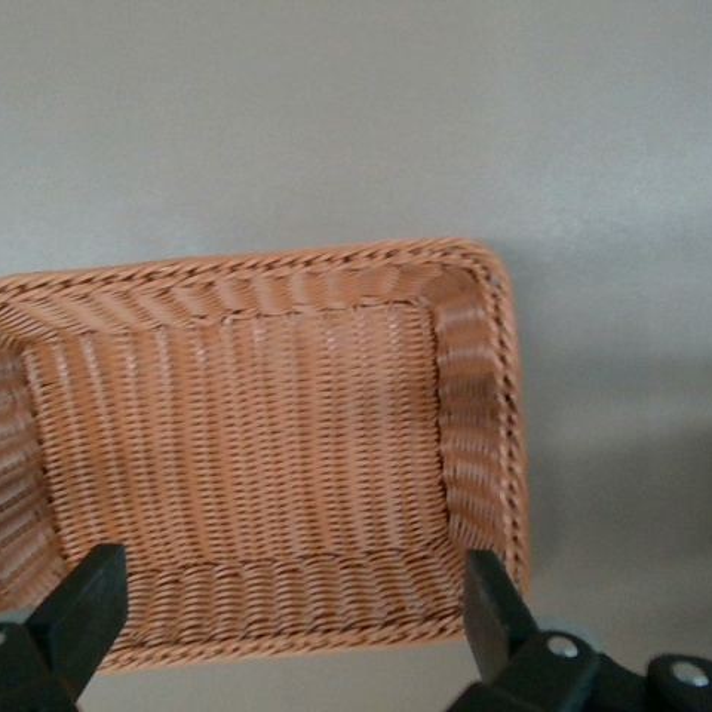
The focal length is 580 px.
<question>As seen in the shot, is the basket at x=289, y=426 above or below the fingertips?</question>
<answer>Above.</answer>
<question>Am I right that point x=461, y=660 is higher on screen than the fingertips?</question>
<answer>No.</answer>
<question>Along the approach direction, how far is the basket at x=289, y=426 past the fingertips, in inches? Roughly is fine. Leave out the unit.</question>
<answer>9</answer>
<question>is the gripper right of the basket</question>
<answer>Yes.</answer>
